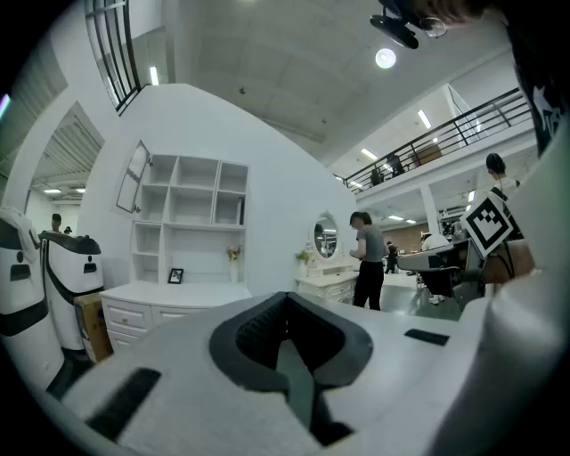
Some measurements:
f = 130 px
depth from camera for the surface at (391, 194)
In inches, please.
Approximately 127 in

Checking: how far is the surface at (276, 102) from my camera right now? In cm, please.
Approximately 357 cm

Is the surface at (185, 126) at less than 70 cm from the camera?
No

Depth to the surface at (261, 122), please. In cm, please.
Approximately 172 cm

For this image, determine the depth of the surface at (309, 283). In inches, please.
Approximately 50 in

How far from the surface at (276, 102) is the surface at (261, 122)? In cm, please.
Approximately 323 cm

